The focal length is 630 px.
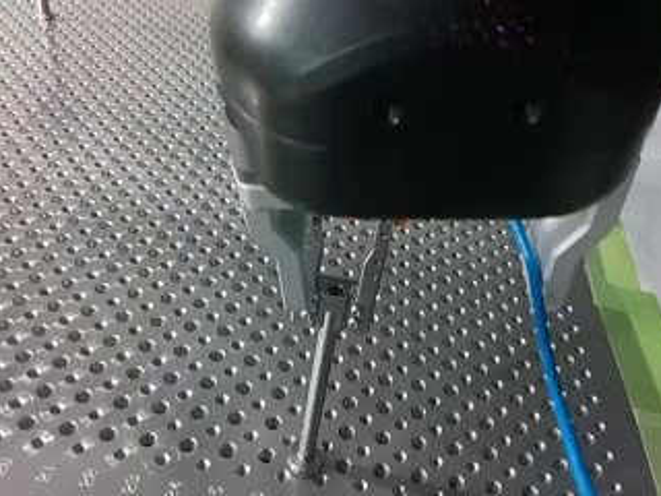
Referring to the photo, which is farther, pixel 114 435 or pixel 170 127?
pixel 170 127

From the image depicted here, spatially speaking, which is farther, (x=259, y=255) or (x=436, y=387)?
(x=259, y=255)

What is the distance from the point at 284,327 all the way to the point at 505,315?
0.15 meters

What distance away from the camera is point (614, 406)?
375 mm

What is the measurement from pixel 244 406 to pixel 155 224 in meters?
0.17

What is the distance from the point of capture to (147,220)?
1.503 ft

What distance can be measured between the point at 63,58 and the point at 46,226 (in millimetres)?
262

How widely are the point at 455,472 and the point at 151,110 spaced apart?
1.357 ft

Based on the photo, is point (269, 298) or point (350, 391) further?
point (269, 298)

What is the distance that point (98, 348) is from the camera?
0.36 metres

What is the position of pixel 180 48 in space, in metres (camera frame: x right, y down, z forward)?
(-0.157, -0.210, 0.683)

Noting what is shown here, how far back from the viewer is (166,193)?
48.6 cm

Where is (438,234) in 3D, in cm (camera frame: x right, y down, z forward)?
(8.5, -1.1, 48.8)

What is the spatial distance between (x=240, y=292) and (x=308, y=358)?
0.07m

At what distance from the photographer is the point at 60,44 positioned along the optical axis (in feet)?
2.15

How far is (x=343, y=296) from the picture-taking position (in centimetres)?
24.4

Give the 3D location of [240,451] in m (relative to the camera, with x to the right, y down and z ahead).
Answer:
(-0.046, 0.105, 0.324)

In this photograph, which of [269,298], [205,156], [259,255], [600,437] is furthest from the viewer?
[205,156]

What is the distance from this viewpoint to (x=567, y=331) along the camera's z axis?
42.1cm

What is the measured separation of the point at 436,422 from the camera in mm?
351

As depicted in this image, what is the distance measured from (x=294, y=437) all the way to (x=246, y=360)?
6.1 cm

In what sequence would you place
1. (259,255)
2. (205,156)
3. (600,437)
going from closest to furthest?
(600,437), (259,255), (205,156)

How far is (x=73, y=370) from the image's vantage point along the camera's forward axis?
1.151 feet
